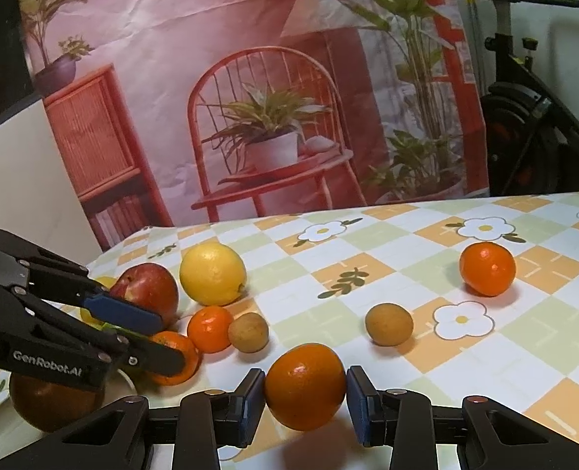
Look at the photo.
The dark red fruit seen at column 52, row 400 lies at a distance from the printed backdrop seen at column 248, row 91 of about eighty-six centimetres.
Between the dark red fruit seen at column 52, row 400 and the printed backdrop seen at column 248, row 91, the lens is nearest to the dark red fruit.
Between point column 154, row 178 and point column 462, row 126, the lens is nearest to point column 154, row 178.
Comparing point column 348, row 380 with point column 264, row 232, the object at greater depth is point column 264, row 232.
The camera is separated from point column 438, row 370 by eighteen centimetres.
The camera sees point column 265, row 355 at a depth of twenty-four centimetres.
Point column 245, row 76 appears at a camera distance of eighty-nine centimetres.
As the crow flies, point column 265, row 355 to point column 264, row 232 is twenty-five centimetres.
